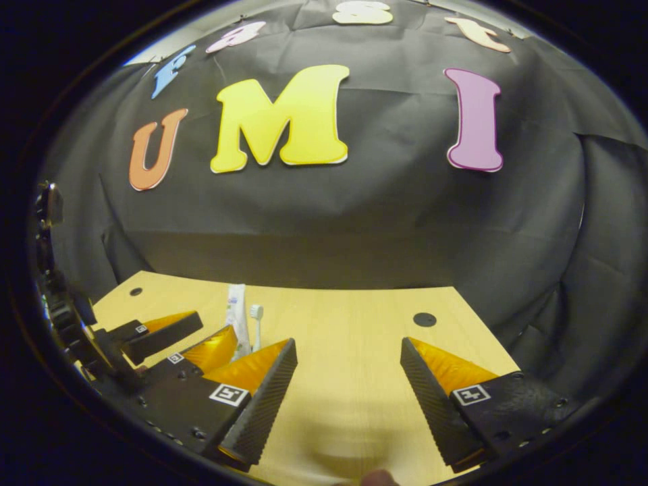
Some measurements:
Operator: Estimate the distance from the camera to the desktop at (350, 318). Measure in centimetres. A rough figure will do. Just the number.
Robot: 45
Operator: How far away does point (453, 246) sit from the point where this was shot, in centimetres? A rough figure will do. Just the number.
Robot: 47
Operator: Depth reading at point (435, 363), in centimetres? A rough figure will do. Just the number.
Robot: 9
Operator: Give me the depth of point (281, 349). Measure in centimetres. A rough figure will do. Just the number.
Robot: 13
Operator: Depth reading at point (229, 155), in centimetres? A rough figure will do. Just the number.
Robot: 46
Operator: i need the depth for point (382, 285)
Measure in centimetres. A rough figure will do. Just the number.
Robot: 56
